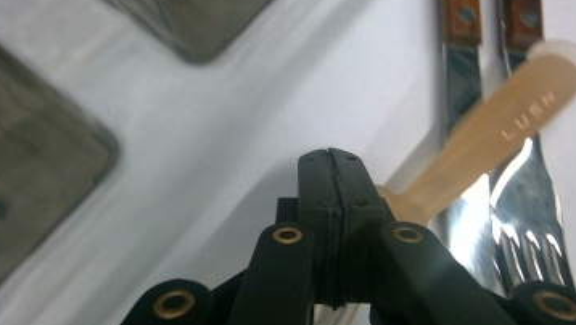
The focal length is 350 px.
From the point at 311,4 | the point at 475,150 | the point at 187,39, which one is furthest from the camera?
the point at 311,4

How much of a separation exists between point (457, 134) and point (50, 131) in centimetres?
12.7

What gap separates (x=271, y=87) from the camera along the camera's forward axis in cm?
12.3

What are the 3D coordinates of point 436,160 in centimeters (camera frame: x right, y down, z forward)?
(3.9, -0.1, 9.2)

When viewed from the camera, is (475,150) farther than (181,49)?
No

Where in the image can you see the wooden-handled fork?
(528, 205)

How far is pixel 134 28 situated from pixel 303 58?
0.06 metres

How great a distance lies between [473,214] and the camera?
0.340ft

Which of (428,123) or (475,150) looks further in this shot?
(428,123)

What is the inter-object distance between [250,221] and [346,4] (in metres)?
0.09

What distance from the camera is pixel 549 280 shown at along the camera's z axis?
104mm

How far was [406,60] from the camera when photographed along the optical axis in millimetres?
126

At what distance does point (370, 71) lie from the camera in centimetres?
12.5

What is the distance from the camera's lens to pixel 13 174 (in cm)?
11.3

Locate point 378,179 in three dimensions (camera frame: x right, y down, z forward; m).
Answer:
(0.030, 0.006, 0.114)

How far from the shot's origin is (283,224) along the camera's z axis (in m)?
0.07

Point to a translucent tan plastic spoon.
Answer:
(509,124)

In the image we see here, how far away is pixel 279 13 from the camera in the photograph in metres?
0.13

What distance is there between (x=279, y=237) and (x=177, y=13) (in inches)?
2.77
